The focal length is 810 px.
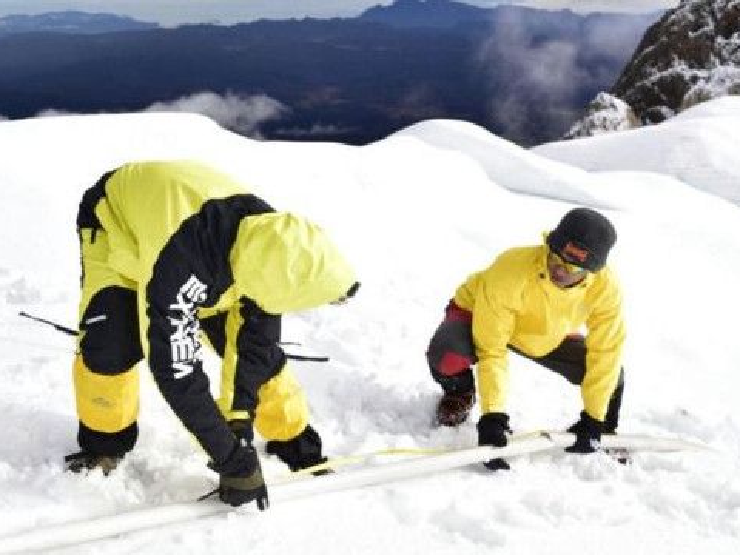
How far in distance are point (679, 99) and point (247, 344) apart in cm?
2592

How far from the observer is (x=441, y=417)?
4.22 m

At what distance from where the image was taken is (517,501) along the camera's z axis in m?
3.48

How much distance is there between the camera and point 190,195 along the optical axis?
271cm

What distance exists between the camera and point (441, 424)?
4.22 meters

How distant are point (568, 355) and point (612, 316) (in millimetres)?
473

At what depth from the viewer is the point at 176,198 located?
2697mm

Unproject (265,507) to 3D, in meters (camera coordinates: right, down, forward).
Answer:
(-0.40, 0.88, 3.10)

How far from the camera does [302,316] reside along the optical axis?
5.48m

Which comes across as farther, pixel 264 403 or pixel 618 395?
pixel 618 395

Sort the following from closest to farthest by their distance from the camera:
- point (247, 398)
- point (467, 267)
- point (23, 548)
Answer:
point (23, 548) < point (247, 398) < point (467, 267)

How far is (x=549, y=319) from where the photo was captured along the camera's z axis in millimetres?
4009

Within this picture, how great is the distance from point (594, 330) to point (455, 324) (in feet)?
2.27

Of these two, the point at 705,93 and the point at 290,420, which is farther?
the point at 705,93

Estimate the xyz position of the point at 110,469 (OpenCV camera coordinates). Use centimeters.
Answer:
(-108, 80, 336)

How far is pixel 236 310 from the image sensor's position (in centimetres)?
320

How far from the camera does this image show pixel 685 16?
1155 inches

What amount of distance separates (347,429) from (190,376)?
4.75 ft

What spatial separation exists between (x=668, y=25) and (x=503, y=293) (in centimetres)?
2963

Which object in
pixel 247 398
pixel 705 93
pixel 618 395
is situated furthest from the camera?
pixel 705 93

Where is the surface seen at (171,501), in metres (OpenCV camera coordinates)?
(-0.81, 0.91, 3.28)

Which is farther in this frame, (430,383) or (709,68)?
(709,68)

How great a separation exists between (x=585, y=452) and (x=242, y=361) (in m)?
1.76
